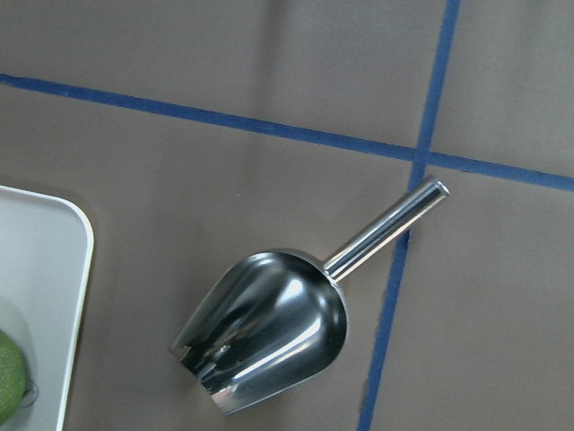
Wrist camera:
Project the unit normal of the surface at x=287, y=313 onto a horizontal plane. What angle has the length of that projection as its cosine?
80°.
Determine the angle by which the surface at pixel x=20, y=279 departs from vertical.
89°.
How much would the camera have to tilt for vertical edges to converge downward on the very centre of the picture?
6°.
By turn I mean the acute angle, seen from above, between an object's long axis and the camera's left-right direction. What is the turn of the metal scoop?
41°.
